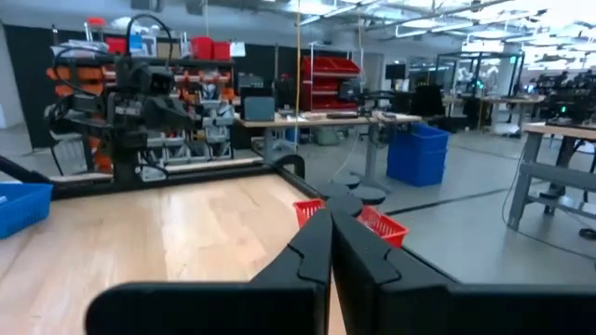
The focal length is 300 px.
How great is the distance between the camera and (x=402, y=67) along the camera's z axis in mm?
4540

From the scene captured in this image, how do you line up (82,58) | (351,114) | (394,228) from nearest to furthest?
(394,228), (82,58), (351,114)

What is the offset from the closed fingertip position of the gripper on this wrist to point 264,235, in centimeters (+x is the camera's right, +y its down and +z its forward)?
(-6.8, 9.0, 39.4)

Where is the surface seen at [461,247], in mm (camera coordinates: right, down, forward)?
(1073, 515, 1999)

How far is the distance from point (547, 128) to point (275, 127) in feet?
5.99

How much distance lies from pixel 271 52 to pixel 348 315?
455.0 centimetres

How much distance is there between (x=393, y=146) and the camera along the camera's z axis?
3.29 m

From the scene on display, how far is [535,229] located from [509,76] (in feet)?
12.47

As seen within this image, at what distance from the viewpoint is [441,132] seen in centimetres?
307.3

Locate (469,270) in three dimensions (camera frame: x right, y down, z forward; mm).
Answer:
(997, 586, 1763)

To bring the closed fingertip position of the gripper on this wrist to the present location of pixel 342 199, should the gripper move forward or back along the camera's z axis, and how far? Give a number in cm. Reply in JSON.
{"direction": "forward", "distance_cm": 27.3}

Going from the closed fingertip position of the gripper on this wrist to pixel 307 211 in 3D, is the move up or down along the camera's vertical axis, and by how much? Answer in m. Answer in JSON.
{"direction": "down", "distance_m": 0.049}

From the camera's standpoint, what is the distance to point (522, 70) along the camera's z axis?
196.43 inches

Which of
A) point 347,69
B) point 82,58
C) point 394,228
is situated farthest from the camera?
point 347,69

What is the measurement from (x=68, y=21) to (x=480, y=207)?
16.313 feet

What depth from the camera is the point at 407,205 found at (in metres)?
2.67

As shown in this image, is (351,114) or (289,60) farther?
(289,60)

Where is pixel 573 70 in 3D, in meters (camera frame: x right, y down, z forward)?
(4.310, -1.572, 4.744)

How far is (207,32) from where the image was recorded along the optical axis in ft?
14.01

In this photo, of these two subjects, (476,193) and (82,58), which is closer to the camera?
(82,58)

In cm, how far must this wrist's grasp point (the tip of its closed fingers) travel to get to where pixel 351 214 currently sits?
25.0

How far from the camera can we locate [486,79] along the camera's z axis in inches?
202.10

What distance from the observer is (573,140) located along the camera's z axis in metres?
2.27

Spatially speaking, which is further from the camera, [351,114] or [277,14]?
[277,14]

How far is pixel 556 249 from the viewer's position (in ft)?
6.52

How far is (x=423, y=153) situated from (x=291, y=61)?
8.044ft

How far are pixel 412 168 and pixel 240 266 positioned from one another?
297.3 centimetres
